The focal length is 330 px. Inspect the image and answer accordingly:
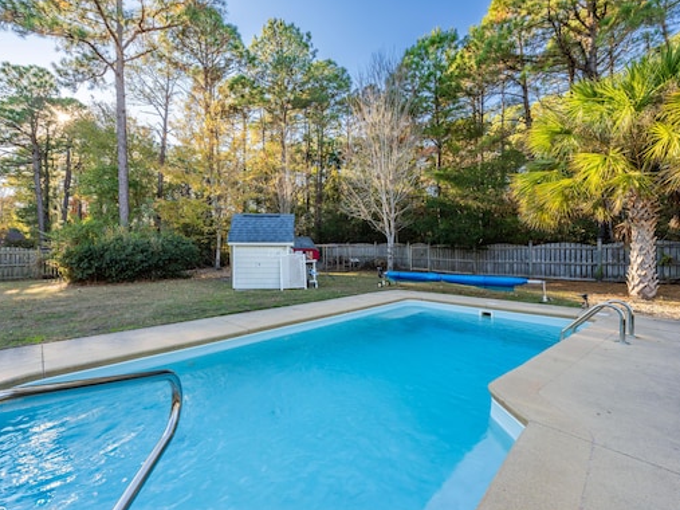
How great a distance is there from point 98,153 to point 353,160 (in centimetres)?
1398

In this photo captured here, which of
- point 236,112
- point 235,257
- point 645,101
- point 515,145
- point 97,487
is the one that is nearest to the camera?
point 97,487

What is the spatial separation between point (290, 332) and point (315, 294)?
3.38 meters

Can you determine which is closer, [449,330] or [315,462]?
[315,462]

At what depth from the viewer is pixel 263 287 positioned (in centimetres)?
1072

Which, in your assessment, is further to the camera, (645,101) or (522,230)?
(522,230)

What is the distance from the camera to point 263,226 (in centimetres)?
1099

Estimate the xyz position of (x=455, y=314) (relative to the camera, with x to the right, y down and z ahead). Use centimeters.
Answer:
(274, 144, 829)

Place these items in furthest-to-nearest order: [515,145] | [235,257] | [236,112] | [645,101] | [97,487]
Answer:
[236,112] > [515,145] > [235,257] > [645,101] > [97,487]

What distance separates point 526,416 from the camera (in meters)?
2.88

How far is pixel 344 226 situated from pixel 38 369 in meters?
17.3

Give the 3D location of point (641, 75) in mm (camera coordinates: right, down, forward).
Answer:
(5899, -3542, 7039)

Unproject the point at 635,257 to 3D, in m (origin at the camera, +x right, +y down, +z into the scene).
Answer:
(6.96, 0.04, 8.51)

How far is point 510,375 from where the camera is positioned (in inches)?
152

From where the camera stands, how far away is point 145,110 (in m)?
16.7

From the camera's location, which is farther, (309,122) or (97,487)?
(309,122)

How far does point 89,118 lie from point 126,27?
23.7ft

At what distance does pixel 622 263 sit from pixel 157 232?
17.5 metres

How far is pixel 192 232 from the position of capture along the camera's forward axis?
17.0 meters

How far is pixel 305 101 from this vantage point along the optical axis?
18.3m

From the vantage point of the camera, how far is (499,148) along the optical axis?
584 inches

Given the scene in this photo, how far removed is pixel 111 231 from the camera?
11.6 metres

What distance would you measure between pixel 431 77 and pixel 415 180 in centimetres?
496
